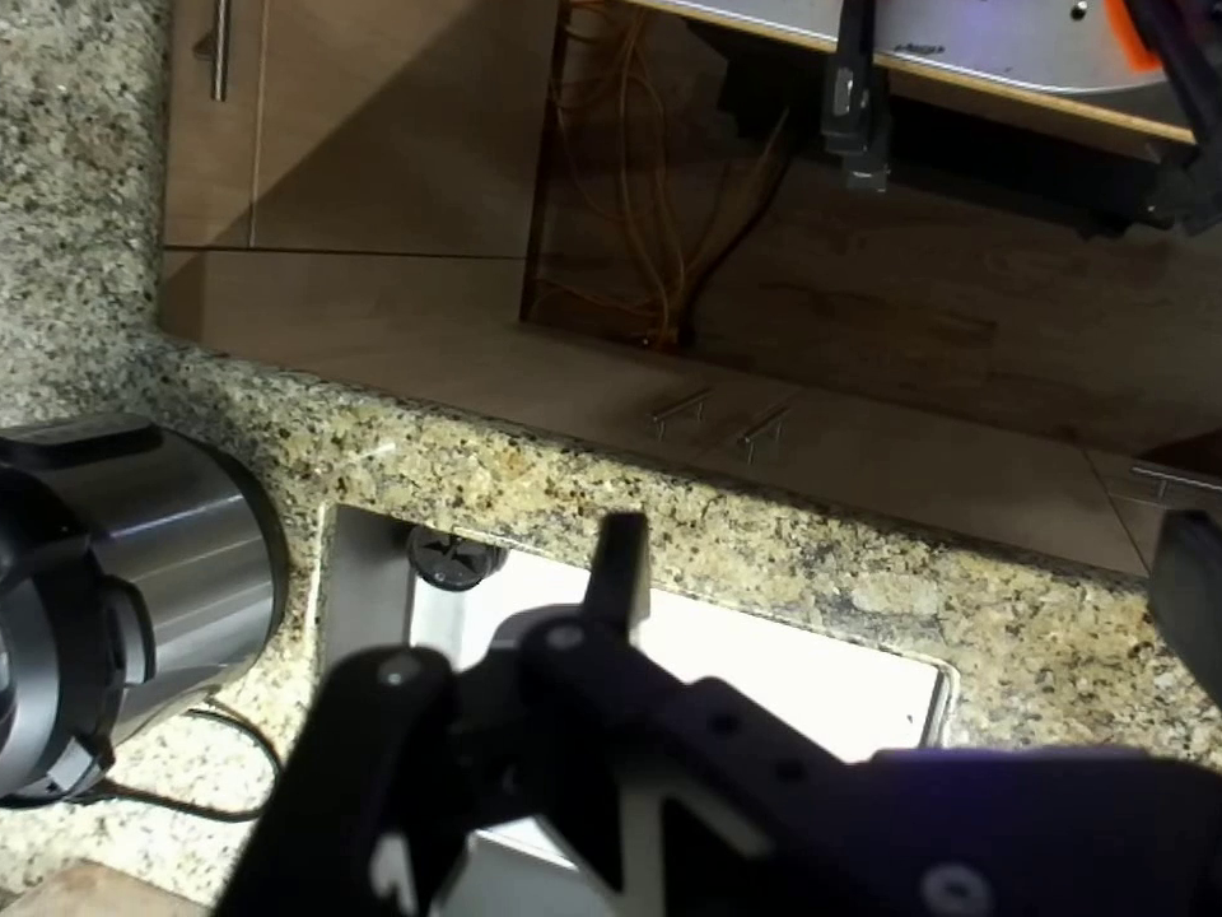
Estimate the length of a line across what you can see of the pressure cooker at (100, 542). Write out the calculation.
Physical size ≈ 26.2 cm
Opposite edges: (100, 415), (100, 780)
Size in pixels = 780 - 415 = 365 px
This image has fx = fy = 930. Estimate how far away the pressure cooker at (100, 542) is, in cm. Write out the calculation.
Depth = focal length × physical size / size in pixels = 930 × 26.2 / 365 = 66.8 cm
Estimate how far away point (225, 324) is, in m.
0.799
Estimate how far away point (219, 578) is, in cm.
69.1
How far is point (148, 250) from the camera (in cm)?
73.5
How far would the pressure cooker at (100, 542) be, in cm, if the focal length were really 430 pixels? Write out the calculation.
Depth = focal length × physical size / size in pixels = 430 × 26.2 / 365 = 30.9 cm
